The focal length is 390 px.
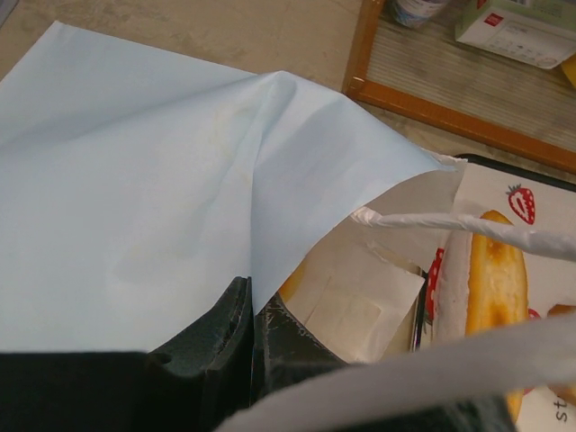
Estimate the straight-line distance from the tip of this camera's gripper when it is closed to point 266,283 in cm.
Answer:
2.5

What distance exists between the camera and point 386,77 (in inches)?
16.13

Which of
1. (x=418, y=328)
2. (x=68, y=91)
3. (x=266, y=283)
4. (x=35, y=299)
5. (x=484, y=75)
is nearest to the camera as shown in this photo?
(x=266, y=283)

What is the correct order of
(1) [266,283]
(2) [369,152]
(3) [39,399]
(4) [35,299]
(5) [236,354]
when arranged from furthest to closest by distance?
1. (4) [35,299]
2. (2) [369,152]
3. (1) [266,283]
4. (5) [236,354]
5. (3) [39,399]

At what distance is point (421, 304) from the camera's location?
35.4 cm

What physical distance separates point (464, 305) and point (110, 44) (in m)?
0.365

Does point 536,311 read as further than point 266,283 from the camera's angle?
Yes

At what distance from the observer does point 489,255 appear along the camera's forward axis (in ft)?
1.095

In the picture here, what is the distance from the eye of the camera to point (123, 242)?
250 millimetres

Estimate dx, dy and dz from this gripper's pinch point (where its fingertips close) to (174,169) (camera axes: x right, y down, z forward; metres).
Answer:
(-0.063, -0.056, 0.107)

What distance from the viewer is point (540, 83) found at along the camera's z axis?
17.70 inches

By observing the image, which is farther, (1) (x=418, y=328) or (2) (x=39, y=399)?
(1) (x=418, y=328)

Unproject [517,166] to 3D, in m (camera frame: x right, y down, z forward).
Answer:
(0.241, -0.051, 0.412)

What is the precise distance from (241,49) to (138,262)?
0.244 m

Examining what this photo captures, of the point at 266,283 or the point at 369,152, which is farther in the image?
the point at 369,152

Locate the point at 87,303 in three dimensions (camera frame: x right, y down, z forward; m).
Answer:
(-0.130, 0.057, 0.245)

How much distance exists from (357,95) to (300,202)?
26.6 cm

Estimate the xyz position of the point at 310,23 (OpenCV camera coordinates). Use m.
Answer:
(0.023, -0.201, 0.406)

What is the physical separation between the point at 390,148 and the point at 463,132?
292mm

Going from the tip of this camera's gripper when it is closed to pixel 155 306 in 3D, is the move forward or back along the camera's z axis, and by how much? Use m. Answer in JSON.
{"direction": "forward", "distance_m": 0.095}

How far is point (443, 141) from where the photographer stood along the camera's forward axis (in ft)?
1.345

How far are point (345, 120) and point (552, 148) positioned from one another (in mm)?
353

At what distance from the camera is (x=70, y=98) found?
29.2 cm

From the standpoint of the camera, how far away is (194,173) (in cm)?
25.2

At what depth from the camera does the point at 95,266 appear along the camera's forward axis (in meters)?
0.249

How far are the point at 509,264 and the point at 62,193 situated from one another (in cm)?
35.8

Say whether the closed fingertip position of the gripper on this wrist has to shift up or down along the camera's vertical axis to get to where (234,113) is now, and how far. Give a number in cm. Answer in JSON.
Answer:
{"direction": "up", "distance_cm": 9.1}
